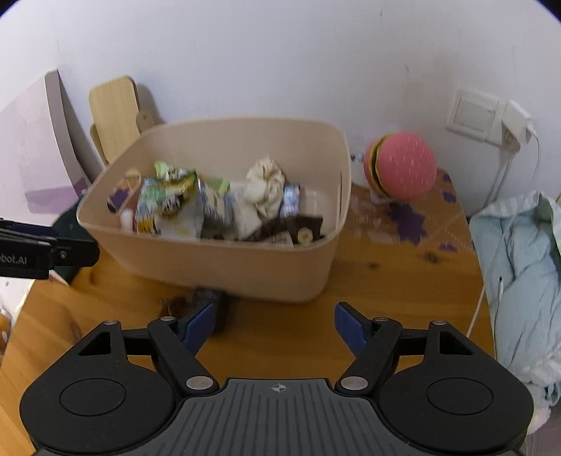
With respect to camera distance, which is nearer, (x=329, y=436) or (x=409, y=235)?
(x=329, y=436)

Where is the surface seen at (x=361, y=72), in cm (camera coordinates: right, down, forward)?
(12.0, -27.0, 33.2)

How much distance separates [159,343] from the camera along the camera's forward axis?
0.071 meters

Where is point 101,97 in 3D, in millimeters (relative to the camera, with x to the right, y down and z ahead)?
(-365, -290, 359)

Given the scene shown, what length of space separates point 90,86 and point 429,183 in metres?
0.670

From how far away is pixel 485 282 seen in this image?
1.061 ft

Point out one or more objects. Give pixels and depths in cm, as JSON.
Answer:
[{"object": "filled bin", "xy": [224, 267], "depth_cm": 22.8}]

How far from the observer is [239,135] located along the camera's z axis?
0.344 metres

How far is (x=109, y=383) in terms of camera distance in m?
0.047

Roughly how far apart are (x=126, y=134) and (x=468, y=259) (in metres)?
0.634

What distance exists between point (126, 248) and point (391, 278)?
0.312 meters

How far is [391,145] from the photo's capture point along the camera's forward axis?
0.289 metres

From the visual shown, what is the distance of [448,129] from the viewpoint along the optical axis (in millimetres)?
370

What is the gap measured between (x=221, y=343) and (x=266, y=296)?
7.5 cm

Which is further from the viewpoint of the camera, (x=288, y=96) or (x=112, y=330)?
(x=288, y=96)

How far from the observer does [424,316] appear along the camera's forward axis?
0.881 feet

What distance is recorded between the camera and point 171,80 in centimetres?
37.4
